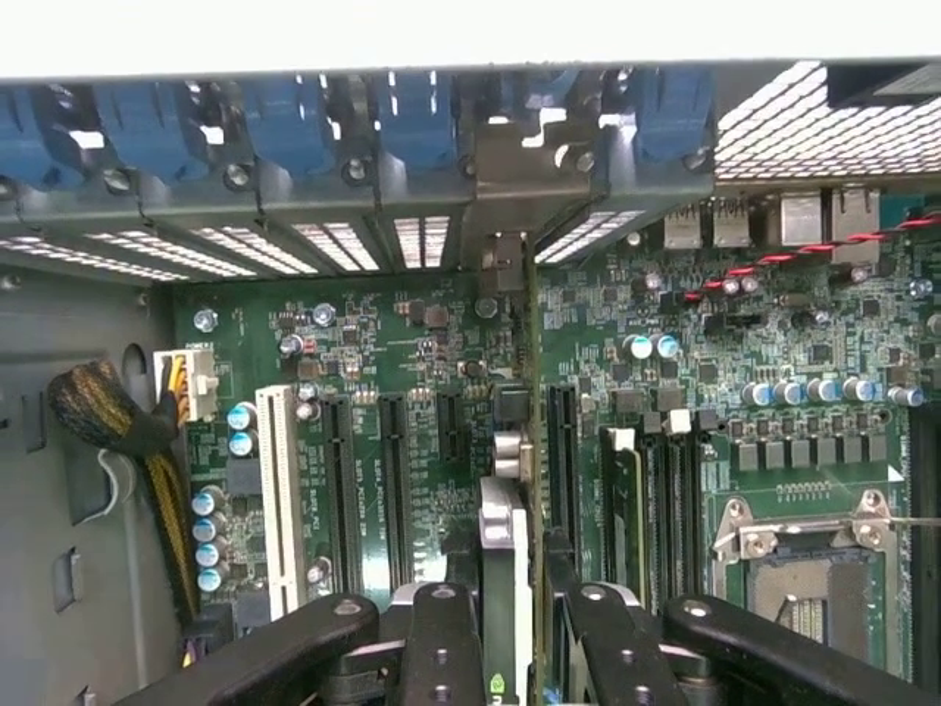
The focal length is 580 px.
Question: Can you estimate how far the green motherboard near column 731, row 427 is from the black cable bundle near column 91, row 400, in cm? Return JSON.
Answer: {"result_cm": 21.0}

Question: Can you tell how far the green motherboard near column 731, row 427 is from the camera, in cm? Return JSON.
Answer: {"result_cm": 22.1}

